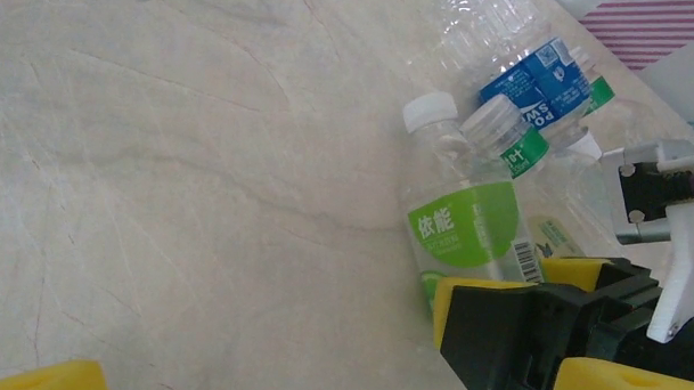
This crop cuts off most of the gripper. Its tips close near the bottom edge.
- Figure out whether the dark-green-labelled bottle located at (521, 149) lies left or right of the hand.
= right
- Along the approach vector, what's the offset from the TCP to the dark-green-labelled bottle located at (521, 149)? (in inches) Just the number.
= 8.1
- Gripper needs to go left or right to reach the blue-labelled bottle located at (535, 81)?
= right
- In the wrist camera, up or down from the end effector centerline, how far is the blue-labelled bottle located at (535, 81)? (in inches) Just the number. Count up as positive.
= 0.9
